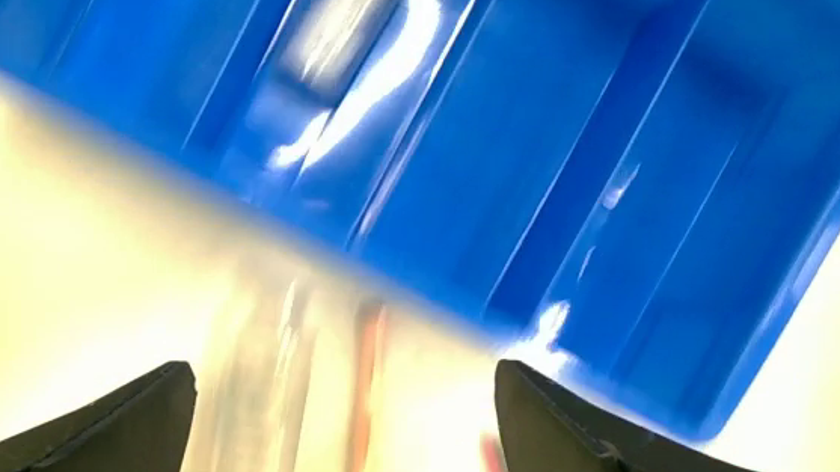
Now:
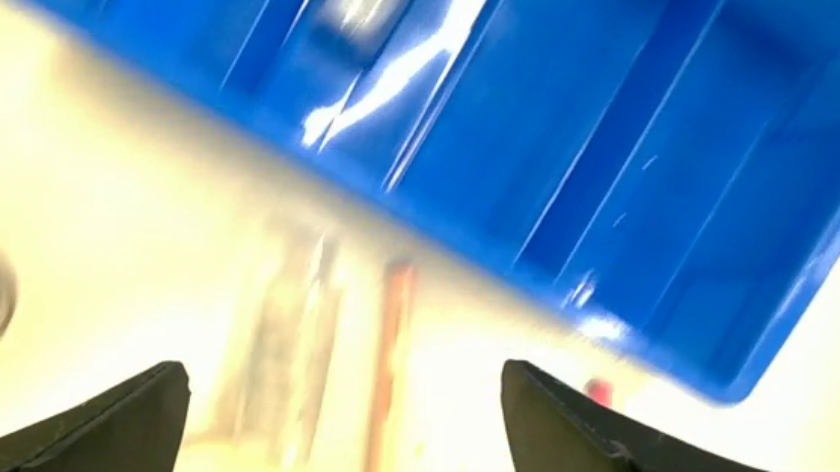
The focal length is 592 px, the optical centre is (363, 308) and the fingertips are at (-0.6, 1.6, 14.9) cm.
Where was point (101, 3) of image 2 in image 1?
[53, 62]
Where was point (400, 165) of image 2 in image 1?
[371, 206]
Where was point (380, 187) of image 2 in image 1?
[351, 232]
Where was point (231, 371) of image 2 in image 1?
[204, 421]
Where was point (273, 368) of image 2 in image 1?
[248, 416]
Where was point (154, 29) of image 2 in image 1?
[110, 81]
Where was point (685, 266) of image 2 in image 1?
[654, 300]
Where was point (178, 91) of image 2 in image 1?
[136, 153]
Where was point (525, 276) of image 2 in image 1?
[495, 325]
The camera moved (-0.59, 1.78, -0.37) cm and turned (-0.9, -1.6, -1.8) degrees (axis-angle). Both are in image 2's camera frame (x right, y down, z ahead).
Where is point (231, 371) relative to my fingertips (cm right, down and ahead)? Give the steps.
Same point in image 1: (204, 421)
Lens distortion: small
Without the rotation = (204, 421) rotated by (0.9, 1.6, 1.8) degrees = (219, 406)
Shift in y = 406 - 371 = 35 px
Pixels from centre = 406 - 308 = 98 px
Depth = (focal length × move down - pixels from centre × move ahead) / shift = (592 × 1.78 - 98 × (-0.37)) / 35 = (1053.76 - (-36.26)) / 35 = 1090.02 / 35 = 31.1 cm
Right of the camera = (x - centre x) × depth / focal length = (231 - 363) × 31.1 / 592 = -6.9 cm
Down from the camera = (y - centre y) × depth / focal length = (371 - 308) × 31.1 / 592 = 3.3 cm
Offset = (right, down, depth) - fingertips = (-6.9, 3.3, 31.1) - (-0.6, 1.6, 14.9) = (-6.3, 1.7, 16.2) cm
Between the fingers? no
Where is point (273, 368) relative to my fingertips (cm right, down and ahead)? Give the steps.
Same point in image 1: (248, 416)
Lens distortion: small
Without the rotation = (248, 416) rotated by (0.9, 1.6, 1.8) degrees = (262, 403)
Shift in y = 403 - 368 = 35 px
Pixels from centre = 403 - 308 = 95 px
Depth = (focal length × move down - pixels from centre × move ahead) / shift = (592 × 1.78 - 95 × (-0.37)) / 35 = (1053.76 - (-35.15)) / 35 = 1088.91 / 35 = 31.1 cm
Right of the camera = (x - centre x) × depth / focal length = (273 - 363) × 31.1 / 592 = -4.7 cm
Down from the camera = (y - centre y) × depth / focal length = (368 - 308) × 31.1 / 592 = 3.2 cm
Offset = (right, down, depth) - fingertips = (-4.7, 3.2, 31.1) - (-0.6, 1.6, 14.9) = (-4.1, 1.6, 16.2) cm
Between the fingers? no
